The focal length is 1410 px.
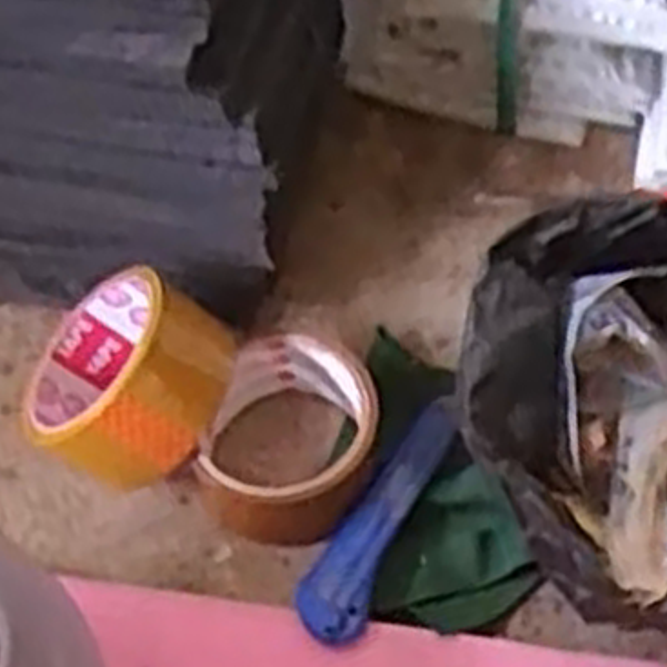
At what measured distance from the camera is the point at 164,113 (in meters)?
0.611

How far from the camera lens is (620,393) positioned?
57.2 centimetres

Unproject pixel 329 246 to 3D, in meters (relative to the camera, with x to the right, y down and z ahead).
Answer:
(-0.001, -0.043, 0.727)

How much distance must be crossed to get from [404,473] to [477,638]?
8.6 centimetres

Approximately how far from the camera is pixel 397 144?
0.753 m

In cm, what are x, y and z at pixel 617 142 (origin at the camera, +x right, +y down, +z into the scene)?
(15.1, -10.1, 75.4)

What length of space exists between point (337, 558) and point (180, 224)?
168 millimetres

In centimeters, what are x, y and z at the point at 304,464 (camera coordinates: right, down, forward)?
(-1.4, 6.2, 67.1)

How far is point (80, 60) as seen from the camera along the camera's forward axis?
59.3 centimetres

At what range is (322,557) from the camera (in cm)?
63.2

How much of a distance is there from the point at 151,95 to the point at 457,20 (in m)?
0.183

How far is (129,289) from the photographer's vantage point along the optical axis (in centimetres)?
65.7

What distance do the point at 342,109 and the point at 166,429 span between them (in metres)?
0.229

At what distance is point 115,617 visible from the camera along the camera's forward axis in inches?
24.16

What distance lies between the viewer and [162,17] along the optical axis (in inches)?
22.21

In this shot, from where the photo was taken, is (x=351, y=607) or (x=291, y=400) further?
(x=291, y=400)

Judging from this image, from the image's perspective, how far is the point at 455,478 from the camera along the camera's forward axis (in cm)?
65.4

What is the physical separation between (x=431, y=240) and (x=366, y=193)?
1.80 inches

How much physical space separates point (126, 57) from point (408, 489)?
0.221 metres
